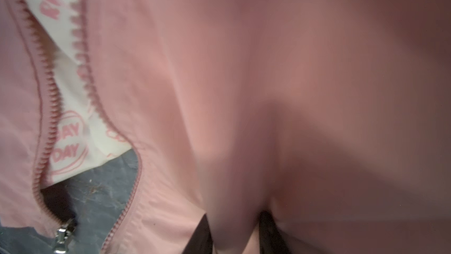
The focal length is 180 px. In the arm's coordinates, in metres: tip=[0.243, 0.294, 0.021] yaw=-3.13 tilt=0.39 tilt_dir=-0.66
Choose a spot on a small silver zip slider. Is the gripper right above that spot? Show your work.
Small silver zip slider: pixel (63, 236)
Where the gripper would land: (233, 223)
Error right in the image ≈ -0.164 m
Error up in the image ≈ -0.061 m
Image right, in the arm's axes = (cos(yaw), sin(yaw)) = (cos(-3.13), sin(-3.13)) = (-1.000, -0.012)
Image up, in the arm's axes = (-sin(yaw), cos(yaw)) = (0.012, -1.000)
Move = error right × image right + error up × image up = -0.164 × (-1.000, -0.012) + (-0.061) × (0.012, -1.000) = (0.163, 0.063) m
Target = tip + move = (0.243, 0.294) + (0.163, 0.063) = (0.406, 0.357) m
Distance to move = √(0.163² + 0.063²) = 0.175 m
Lined up (within 0.02 m)? 0.175 ≥ 0.02, so no
